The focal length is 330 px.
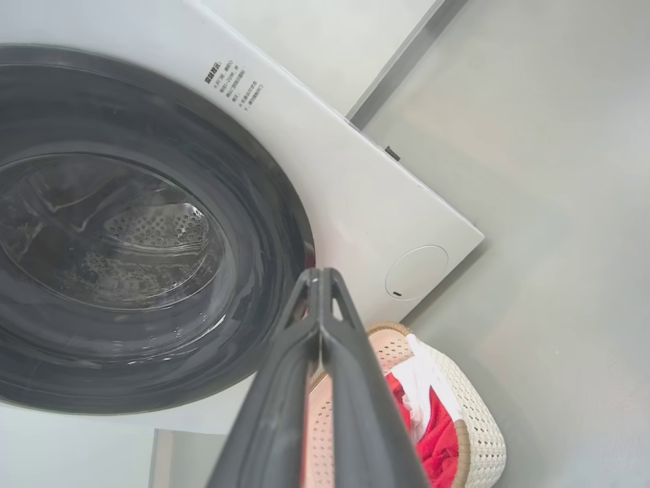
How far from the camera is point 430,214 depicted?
1.555 feet

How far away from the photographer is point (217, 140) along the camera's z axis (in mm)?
345

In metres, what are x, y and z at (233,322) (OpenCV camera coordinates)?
(-0.130, 0.112, 0.475)

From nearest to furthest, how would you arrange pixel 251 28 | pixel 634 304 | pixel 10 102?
1. pixel 10 102
2. pixel 634 304
3. pixel 251 28

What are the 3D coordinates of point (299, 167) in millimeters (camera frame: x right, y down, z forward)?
(-29, -87, 390)

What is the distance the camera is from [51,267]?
0.428 metres

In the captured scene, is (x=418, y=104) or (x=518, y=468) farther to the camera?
(x=418, y=104)

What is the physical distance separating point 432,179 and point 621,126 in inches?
13.22

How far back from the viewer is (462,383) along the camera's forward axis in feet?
1.318

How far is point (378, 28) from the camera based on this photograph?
2.937ft

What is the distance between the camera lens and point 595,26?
0.579 metres

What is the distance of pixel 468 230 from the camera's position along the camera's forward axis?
50.9 cm

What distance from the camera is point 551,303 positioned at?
0.438m

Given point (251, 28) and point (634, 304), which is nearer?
point (634, 304)

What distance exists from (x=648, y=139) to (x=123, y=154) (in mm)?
650

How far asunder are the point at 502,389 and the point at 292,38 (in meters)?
0.895

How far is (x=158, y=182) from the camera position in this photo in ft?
1.268

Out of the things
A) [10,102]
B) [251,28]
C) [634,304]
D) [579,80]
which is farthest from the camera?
[251,28]

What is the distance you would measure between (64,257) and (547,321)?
2.106ft

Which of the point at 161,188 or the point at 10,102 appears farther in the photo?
the point at 161,188

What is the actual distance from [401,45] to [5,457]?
150.2 cm

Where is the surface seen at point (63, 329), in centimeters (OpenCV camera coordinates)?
(-35.9, 11.7, 45.3)

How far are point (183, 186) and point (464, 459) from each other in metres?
0.415
